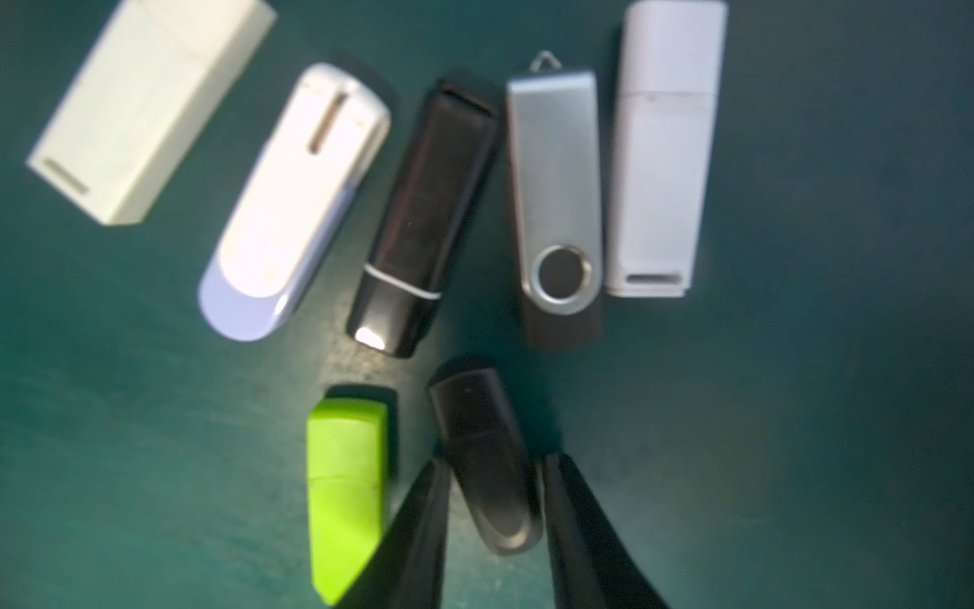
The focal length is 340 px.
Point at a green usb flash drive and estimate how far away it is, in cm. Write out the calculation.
Position in the image: (346, 424)
Edges: (308, 501), (384, 501)
Apparent size = 384 - 308 = 76 px
True size ≈ 1.9 cm
Depth = focal length · true size / apparent size = 340 · 1.9 / 76 = 8.5 cm
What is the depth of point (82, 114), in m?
0.07
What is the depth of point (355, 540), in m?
0.09
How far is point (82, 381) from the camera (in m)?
0.09
